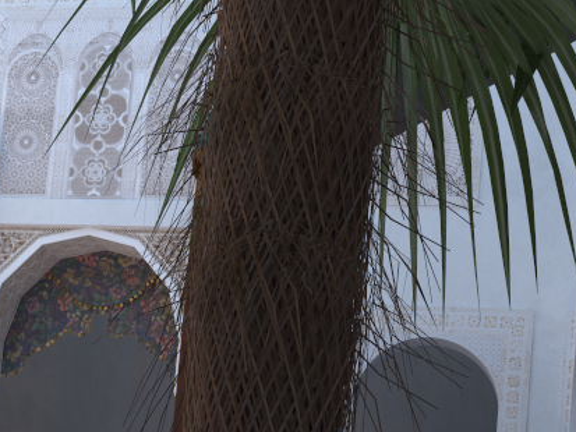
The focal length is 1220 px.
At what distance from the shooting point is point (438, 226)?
5744 mm

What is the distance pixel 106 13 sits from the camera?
6364mm

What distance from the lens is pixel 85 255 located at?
6300mm

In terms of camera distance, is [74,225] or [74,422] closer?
[74,225]

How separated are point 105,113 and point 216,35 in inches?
202

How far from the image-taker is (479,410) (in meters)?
7.71

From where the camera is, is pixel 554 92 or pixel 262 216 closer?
pixel 262 216

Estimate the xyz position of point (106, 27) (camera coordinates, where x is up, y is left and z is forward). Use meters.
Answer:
(0.92, 0.91, 6.34)

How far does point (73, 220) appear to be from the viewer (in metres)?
6.05

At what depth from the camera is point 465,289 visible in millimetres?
5633

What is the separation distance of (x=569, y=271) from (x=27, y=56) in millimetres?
2880

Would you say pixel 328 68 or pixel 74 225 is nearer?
pixel 328 68

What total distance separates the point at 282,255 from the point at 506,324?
15.4ft

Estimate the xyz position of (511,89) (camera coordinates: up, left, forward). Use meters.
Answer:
(0.21, -0.39, 2.26)

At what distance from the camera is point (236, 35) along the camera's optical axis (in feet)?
3.54

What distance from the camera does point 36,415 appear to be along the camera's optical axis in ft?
26.9

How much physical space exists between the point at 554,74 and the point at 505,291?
3.44 metres

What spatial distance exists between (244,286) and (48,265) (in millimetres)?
5398

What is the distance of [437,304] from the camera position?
18.5ft

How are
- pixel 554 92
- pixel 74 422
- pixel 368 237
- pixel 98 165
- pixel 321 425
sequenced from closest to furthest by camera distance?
pixel 321 425, pixel 368 237, pixel 554 92, pixel 98 165, pixel 74 422

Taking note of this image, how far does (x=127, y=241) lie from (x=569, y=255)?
2.07m

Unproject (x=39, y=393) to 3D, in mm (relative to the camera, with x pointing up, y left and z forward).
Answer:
(-1195, 1702, 8258)

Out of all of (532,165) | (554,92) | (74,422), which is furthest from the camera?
(74,422)
